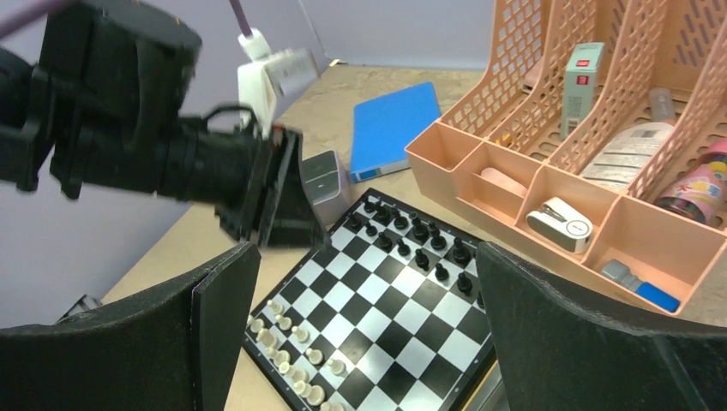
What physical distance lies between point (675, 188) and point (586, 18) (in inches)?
9.92

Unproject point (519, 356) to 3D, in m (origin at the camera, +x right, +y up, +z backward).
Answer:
(0.043, -0.042, -0.107)

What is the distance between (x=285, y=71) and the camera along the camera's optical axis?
0.277 meters

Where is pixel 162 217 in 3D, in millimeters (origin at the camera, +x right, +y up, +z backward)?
(-412, -11, -732)

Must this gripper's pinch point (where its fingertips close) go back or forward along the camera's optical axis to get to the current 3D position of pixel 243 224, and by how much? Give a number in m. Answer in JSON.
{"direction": "forward", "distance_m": 0.127}

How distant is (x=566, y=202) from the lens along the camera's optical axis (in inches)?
15.96

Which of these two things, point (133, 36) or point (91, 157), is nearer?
point (133, 36)

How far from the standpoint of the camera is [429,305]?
417 mm

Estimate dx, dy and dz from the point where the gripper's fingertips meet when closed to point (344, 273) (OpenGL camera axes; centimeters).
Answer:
(-3.2, -6.5, -33.4)

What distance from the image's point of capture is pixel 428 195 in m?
0.528

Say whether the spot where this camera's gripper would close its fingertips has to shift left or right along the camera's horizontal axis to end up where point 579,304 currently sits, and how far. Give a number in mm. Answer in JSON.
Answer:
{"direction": "right", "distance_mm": 49}

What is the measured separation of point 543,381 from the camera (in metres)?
0.093

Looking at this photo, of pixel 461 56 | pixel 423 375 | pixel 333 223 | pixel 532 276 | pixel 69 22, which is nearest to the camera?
pixel 532 276

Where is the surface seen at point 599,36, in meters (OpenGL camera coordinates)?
(0.317, 0.243, -0.509)

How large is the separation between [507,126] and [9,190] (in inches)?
28.39

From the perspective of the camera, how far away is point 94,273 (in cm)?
66.6

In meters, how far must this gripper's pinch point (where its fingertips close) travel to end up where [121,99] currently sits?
0.170

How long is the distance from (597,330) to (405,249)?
39.9 centimetres

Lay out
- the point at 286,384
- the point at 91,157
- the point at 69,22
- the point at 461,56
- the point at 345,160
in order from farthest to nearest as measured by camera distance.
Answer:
the point at 461,56
the point at 345,160
the point at 286,384
the point at 91,157
the point at 69,22

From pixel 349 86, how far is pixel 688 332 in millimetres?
832

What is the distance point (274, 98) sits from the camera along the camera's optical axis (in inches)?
10.95

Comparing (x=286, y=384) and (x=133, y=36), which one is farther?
(x=286, y=384)

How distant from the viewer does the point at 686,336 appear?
0.051 metres

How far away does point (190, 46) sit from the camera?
0.209 metres

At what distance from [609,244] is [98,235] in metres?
0.782

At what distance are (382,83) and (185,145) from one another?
600mm
